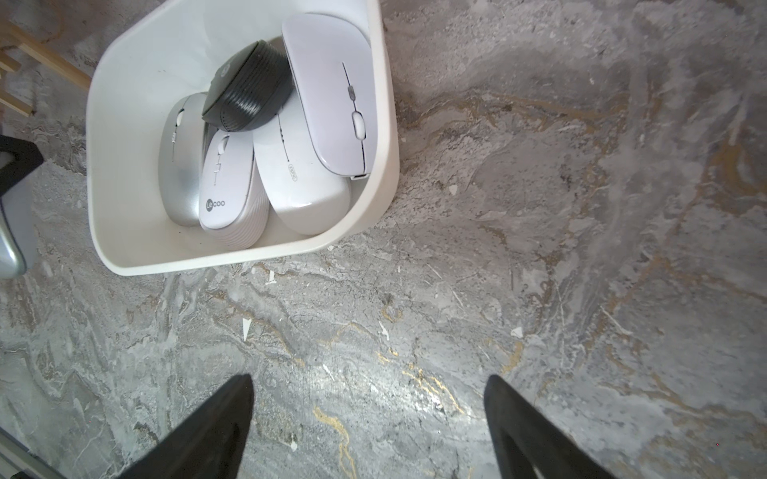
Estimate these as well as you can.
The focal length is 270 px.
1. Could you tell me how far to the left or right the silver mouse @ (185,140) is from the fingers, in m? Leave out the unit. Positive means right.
-0.166
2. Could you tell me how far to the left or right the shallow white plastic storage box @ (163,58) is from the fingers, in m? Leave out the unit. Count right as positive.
-0.160
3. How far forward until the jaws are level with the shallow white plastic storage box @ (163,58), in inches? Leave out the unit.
7.1
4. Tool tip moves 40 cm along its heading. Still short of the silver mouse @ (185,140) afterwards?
nope
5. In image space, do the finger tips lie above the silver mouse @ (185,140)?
nope
